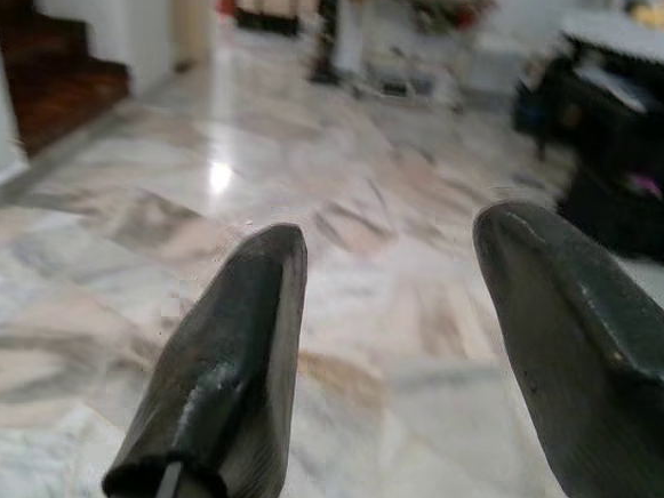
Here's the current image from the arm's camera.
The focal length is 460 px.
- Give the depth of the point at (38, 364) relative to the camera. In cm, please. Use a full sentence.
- The depth of the point at (38, 364) is 98.8 cm.
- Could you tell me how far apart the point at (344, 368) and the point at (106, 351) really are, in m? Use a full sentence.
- Taking depth into account, the point at (344, 368) and the point at (106, 351) are 0.543 m apart.
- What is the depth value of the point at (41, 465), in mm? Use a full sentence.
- The z-distance from the camera to the point at (41, 465) is 842 mm.
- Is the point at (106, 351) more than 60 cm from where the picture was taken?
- Yes
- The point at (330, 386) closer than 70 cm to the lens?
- No
